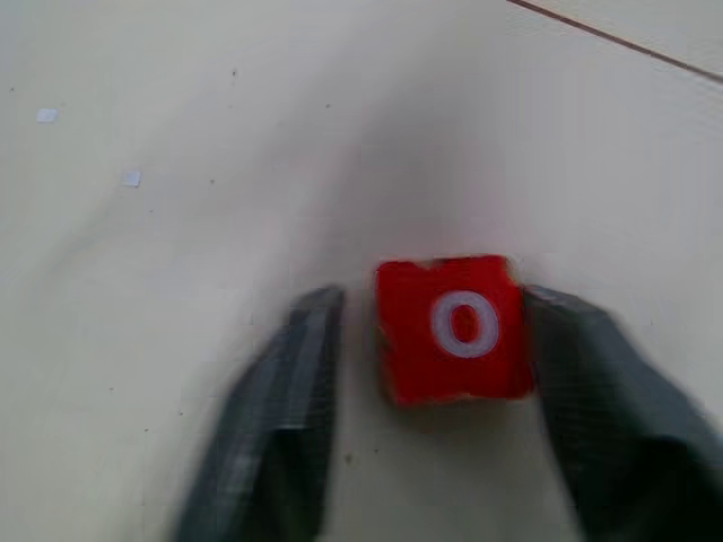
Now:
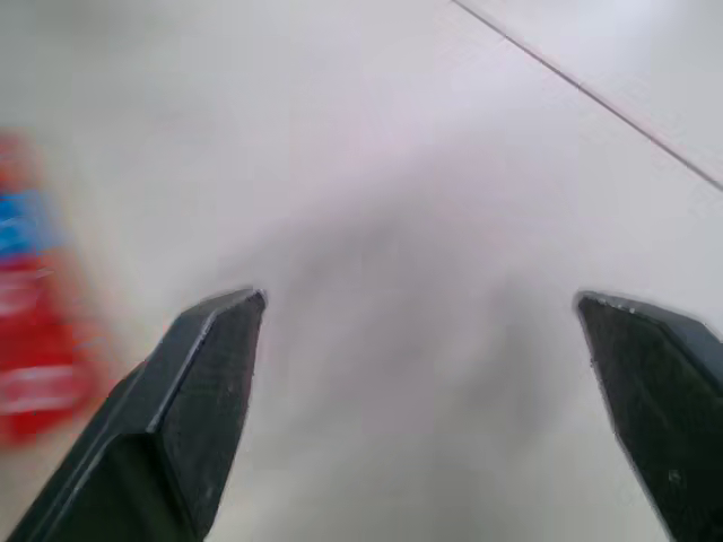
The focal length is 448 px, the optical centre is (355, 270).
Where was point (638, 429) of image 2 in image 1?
on the gripper
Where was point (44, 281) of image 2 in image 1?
out of view
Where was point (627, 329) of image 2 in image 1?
on the gripper
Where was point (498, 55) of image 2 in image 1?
out of view
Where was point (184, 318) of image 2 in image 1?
on the gripper
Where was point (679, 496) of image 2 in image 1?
on the gripper
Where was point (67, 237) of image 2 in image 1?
out of view
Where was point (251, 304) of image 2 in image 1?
on the gripper
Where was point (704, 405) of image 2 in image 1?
on the gripper
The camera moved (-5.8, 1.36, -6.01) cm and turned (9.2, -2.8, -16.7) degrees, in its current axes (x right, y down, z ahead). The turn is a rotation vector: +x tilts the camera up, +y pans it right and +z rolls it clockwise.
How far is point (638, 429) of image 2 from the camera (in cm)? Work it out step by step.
Match in image 1: it moves with the camera, so can't triangulate
Estimated depth ≈ 7.5 cm
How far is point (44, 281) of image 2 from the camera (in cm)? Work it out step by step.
Match in image 1: out of view, so can't triangulate
Estimated depth ≈ 15.4 cm
